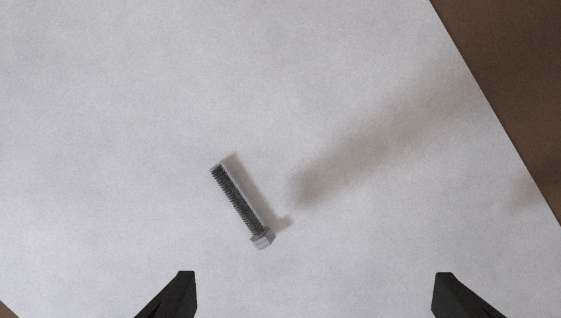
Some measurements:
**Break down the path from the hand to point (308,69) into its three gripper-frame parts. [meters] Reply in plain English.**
Go 0.001 metres to the left, 0.073 metres up and 0.037 metres forward.

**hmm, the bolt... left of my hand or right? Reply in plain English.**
From what I can see, left.

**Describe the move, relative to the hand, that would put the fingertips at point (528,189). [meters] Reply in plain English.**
Estimate: 0.095 metres to the right, 0.023 metres up and 0.037 metres forward.

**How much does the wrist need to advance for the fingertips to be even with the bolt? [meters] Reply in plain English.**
Estimated 0.030 metres.

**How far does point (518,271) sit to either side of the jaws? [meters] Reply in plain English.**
It comes to 0.098 metres to the right.

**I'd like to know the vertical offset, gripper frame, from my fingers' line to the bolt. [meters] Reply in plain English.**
Jog 0.017 metres up.

